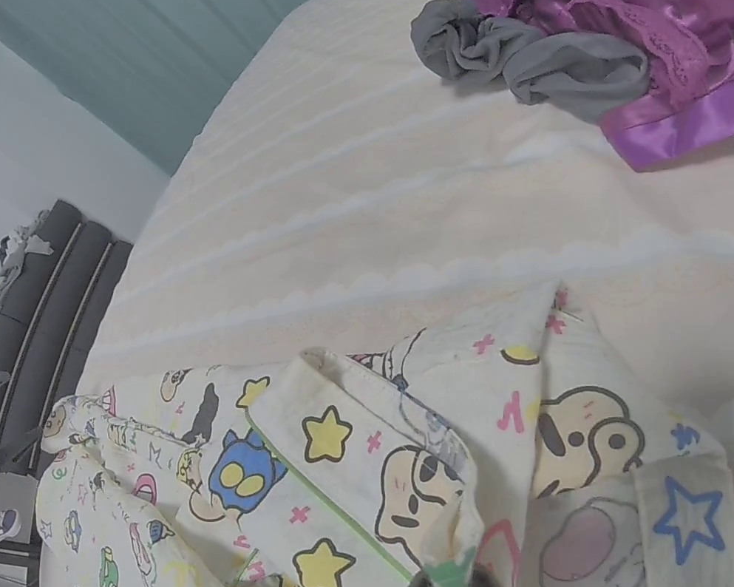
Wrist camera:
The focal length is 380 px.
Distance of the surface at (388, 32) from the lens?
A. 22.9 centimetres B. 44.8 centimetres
B
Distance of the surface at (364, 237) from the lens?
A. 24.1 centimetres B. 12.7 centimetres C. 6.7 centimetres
A
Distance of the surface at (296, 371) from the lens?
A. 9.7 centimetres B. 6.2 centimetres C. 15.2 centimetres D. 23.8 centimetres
C
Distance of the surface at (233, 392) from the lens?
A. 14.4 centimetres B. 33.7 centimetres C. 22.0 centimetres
C
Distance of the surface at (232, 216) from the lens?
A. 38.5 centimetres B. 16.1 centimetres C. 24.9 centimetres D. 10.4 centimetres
A
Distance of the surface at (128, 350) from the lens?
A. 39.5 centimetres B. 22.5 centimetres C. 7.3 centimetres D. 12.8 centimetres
A
